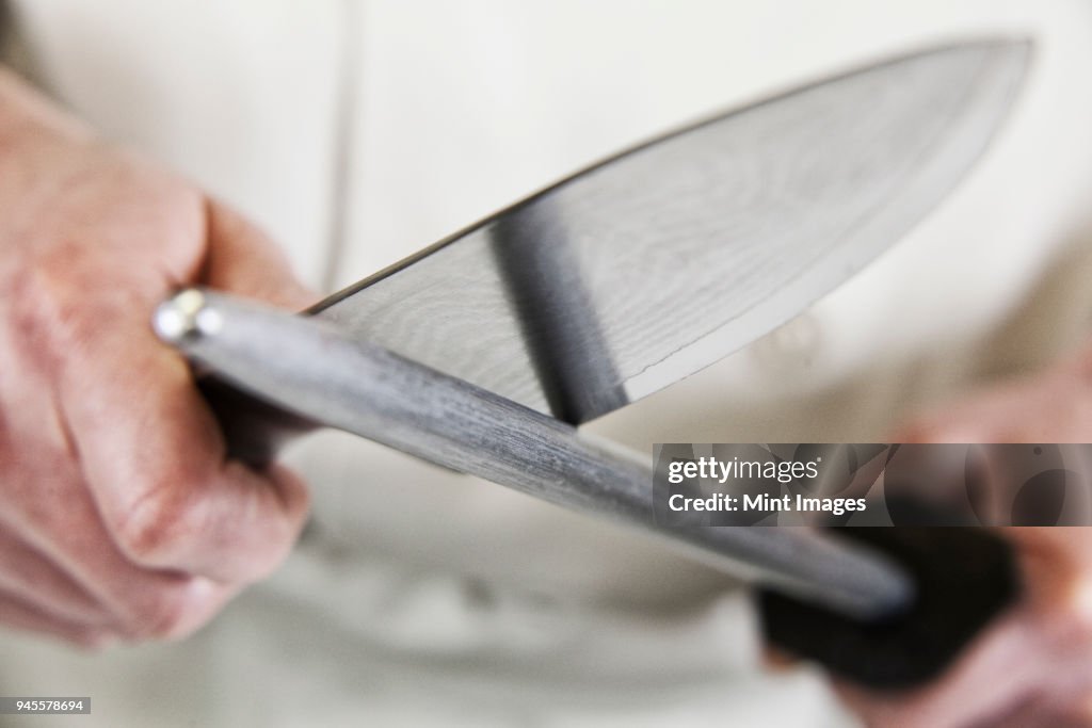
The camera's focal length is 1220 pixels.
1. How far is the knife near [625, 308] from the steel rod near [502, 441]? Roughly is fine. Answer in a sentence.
Measured in 3D, the distance from the knife near [625, 308] to the steel rod near [502, 441] is 45 mm.
